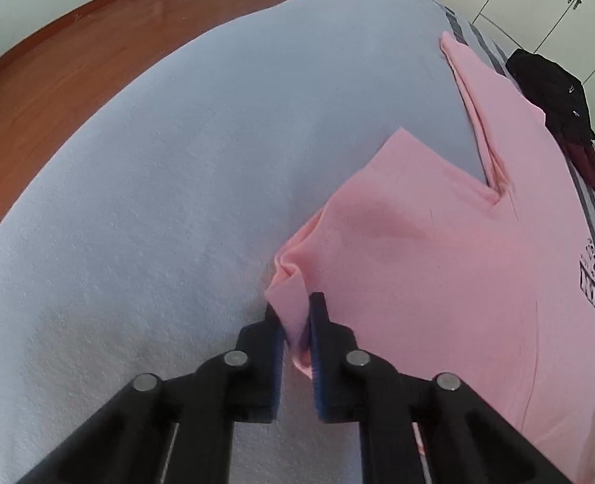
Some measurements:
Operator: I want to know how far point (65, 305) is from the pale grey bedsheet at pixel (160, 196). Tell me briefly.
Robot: About 8.1 cm, straight-line.
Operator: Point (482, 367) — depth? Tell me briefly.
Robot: It's about 15.5 cm away.
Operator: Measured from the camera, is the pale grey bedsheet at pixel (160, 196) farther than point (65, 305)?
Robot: yes
